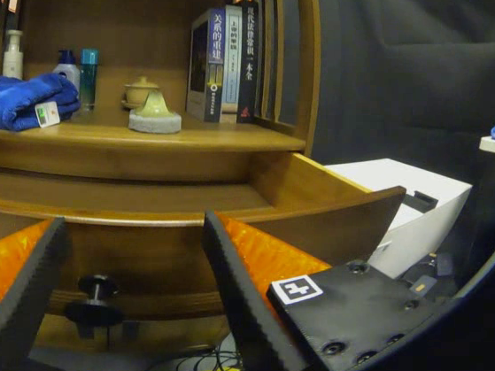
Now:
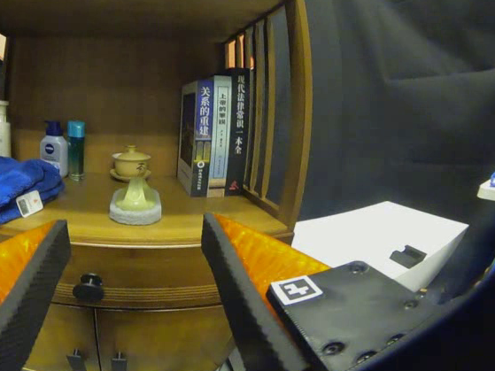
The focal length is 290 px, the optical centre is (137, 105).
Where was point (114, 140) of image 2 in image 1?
[125, 72]
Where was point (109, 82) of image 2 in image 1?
[121, 20]
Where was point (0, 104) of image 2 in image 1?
[14, 34]
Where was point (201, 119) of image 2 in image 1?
[214, 43]
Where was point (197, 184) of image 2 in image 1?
[211, 108]
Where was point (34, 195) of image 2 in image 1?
[52, 106]
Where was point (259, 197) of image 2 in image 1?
[272, 121]
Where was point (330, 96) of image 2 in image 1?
[330, 55]
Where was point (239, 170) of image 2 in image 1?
[250, 97]
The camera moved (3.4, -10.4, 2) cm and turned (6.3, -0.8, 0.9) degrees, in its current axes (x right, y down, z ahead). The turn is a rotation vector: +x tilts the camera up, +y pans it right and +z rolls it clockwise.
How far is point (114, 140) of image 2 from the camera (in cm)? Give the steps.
Match in image 1: (125, 72)
Lens distortion: too large to triangulate
Estimated depth ~ 70.1 cm
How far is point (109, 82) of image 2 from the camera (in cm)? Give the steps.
Match in image 1: (121, 20)
Lens distortion: too large to triangulate
Estimated depth ~ 70.3 cm
